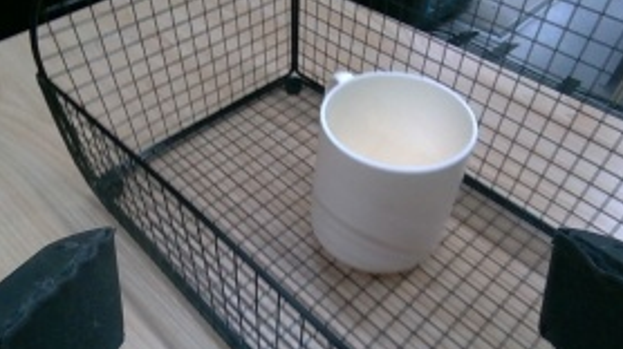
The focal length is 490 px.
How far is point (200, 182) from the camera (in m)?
0.355
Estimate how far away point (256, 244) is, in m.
0.317
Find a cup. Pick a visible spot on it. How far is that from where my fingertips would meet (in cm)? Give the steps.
Where the fingertips would meet: pixel (329, 247), depth ≈ 11.2 cm
Cup: pixel (393, 168), depth ≈ 22.6 cm
Forward = object depth − fingertip depth = 22.6 − 11.2 = 11.4 cm
Right of the fingertips ≈ 3.9 cm
Down from the fingertips ≈ -3.0 cm
Total distance = √(forward² + right² + down²) = √(11.4² + 3.9² + (-3.0)²) = 12.4 cm
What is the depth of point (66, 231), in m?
0.328
